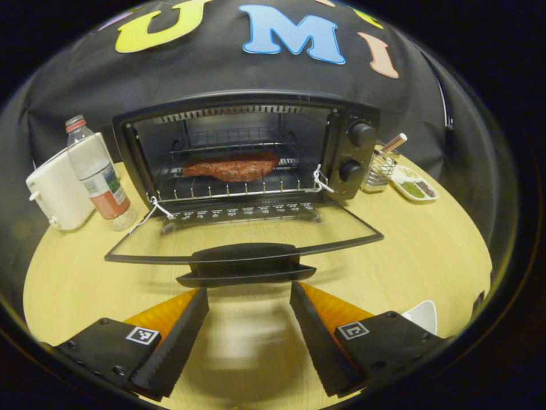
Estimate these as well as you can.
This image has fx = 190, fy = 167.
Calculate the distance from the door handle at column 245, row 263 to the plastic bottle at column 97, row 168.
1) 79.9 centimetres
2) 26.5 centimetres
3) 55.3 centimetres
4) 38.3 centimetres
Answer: 2) 26.5 centimetres
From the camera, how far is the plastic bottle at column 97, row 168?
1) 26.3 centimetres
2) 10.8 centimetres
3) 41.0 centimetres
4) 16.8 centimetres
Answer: 4) 16.8 centimetres
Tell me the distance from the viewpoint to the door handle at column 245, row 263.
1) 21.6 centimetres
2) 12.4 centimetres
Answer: 2) 12.4 centimetres
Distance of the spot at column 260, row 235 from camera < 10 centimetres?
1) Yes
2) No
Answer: 2) No
